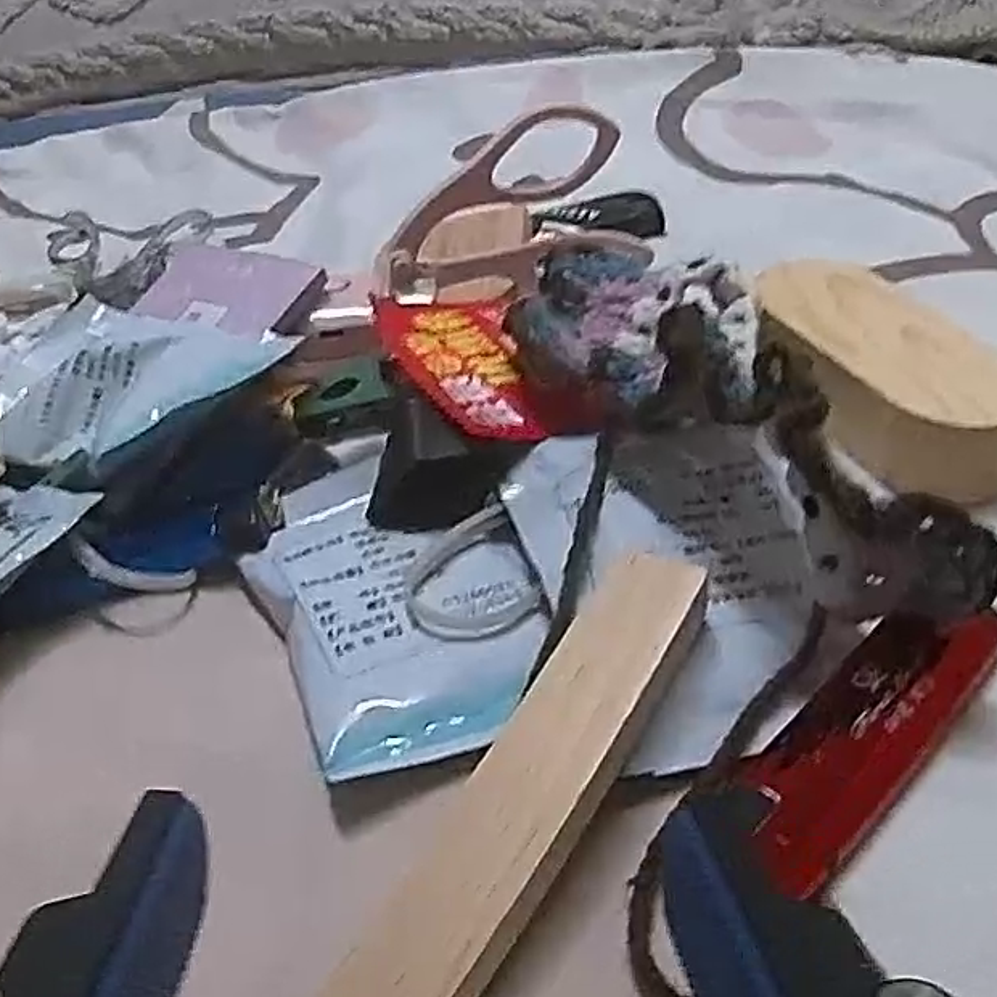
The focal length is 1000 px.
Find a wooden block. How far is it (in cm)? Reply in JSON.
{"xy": [415, 973], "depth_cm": 13.3}
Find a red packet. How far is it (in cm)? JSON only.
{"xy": [853, 748], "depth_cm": 15.5}
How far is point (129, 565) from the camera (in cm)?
22.6
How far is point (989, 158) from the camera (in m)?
0.339
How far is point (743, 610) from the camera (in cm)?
18.0
